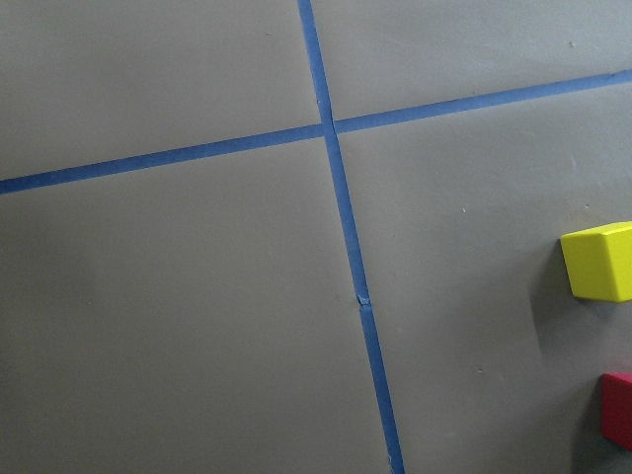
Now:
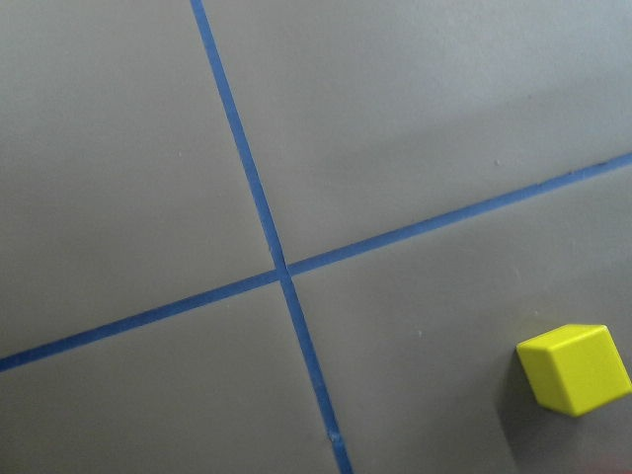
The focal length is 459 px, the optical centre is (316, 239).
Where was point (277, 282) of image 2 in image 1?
[322, 138]
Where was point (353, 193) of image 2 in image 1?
[414, 53]
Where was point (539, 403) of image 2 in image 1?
[574, 294]
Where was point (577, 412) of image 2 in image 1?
[621, 298]
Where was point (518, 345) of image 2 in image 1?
[563, 236]
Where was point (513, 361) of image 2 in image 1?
[555, 252]
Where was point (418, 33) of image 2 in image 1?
out of view
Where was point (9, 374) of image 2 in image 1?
[30, 194]
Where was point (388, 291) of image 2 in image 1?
[437, 163]
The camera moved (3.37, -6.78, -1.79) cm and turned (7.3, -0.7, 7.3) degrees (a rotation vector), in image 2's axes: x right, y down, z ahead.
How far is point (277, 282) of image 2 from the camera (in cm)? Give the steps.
Match in image 1: (322, 138)
Lens distortion: small
Corrected for the turn = (322, 138) rotated by (-7.3, 0.7, -7.3) degrees = (318, 198)
Shift in y = 198 − 282 = -84 px
Pixels from centre = 198 − 239 = -41 px
Depth = (focal length × move down − pixels from centre × move ahead) / shift = (459 × (-6.78) − (-41) × (-1.79)) / (-84) = (-3112.02 − 73.39) / (-84) = -3185.41 / (-84) = 37.9 cm
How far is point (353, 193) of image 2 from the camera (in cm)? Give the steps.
Match in image 1: (414, 53)
Lens distortion: small
Corrected for the turn = (414, 53) rotated by (-7.3, 0.7, -7.3) degrees = (396, 107)
Shift in y = 107 − 193 = -86 px
Pixels from centre = 107 − 239 = -132 px
Depth = (focal length × move down − pixels from centre × move ahead) / shift = (459 × (-6.78) − (-132) × (-1.79)) / (-86) = (-3112.02 − 236.28) / (-86) = -3348.3 / (-86) = 38.9 cm
